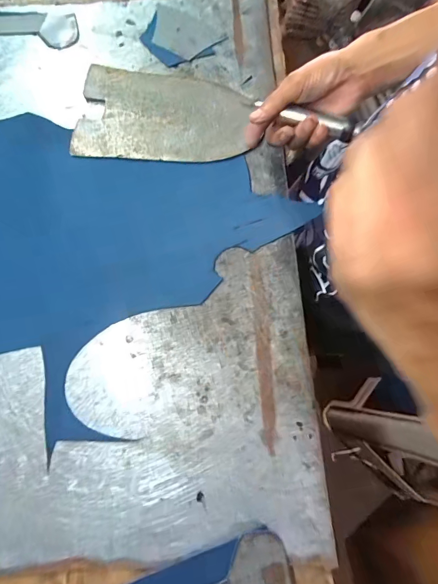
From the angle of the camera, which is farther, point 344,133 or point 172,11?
point 172,11

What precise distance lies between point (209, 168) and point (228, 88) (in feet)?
0.44

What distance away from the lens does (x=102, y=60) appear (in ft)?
1.60

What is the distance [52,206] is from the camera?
47.3cm

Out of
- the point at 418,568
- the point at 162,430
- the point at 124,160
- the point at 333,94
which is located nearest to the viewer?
the point at 333,94

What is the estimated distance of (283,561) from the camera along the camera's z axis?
40.5 cm

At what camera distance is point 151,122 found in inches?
18.75

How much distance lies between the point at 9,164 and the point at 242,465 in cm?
48.1

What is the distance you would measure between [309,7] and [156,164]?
4.843 ft

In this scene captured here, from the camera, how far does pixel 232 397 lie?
437 millimetres

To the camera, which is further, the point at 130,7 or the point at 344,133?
the point at 130,7

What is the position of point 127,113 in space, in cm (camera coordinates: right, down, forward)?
(-13.0, -25.8, 47.5)

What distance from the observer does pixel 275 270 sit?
0.46 metres

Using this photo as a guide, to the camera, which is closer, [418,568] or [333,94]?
[333,94]

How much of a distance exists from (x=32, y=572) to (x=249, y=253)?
0.41m

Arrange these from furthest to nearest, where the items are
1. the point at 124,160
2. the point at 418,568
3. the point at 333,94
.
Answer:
the point at 418,568, the point at 124,160, the point at 333,94

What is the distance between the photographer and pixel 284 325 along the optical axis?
0.45 metres

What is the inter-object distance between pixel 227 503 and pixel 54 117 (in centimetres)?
53.0

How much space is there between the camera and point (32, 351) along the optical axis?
427 mm

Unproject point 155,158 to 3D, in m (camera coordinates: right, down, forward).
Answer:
(-0.089, -0.188, 0.472)

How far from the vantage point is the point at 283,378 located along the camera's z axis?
44.2 cm

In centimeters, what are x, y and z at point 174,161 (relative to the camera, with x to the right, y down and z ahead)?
(-6.1, -18.3, 47.2)

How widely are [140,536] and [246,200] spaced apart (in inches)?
15.64
